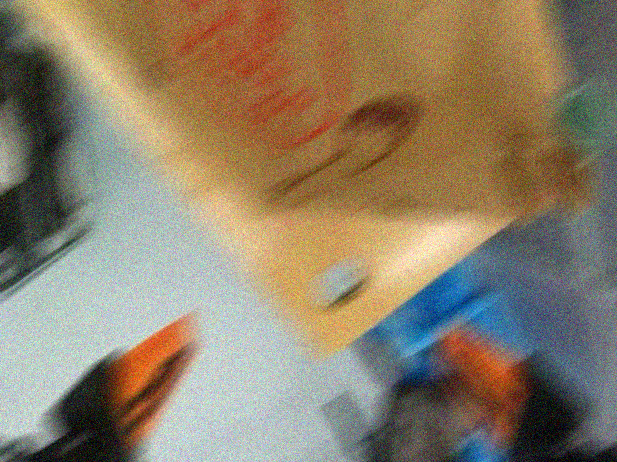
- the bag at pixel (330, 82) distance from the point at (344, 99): 0.014 m
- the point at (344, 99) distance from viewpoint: 0.220 m
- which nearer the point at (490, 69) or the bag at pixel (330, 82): the point at (490, 69)
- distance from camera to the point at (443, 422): 1.070 m
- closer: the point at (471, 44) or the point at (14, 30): the point at (471, 44)
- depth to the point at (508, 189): 0.135 m
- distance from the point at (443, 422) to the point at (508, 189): 1.252 m
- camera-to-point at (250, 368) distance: 1.280 m
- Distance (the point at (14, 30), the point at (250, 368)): 1.216 m
